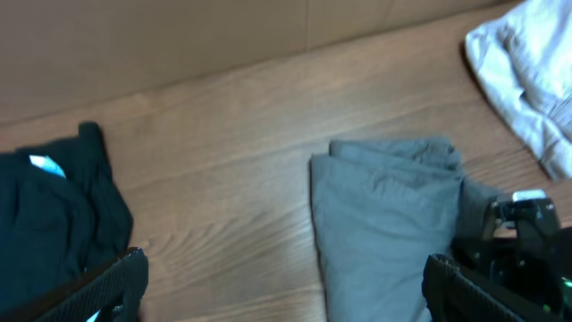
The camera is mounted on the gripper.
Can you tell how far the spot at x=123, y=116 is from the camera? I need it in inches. Around 20in.
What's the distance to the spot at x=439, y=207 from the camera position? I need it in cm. That's 44cm.
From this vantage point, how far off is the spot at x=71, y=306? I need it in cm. Looks like 6cm.
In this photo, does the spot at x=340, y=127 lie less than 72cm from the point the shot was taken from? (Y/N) Y
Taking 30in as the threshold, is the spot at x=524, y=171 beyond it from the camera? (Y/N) N
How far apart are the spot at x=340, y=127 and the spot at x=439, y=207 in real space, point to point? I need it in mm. It's about 194mm.
